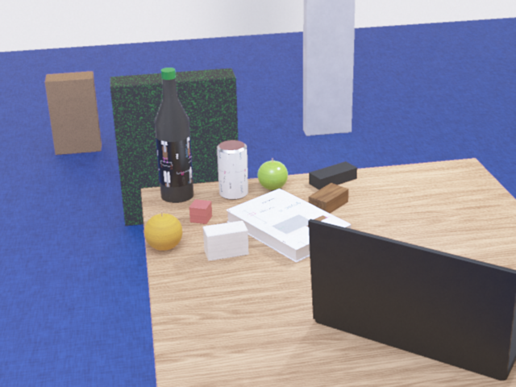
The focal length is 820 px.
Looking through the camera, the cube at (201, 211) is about 1.76 m away.
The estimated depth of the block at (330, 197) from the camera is 1.79 m.
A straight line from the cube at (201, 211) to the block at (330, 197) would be 0.28 m long.
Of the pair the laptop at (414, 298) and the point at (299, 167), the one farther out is the point at (299, 167).
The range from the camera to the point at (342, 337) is 1.40 m.
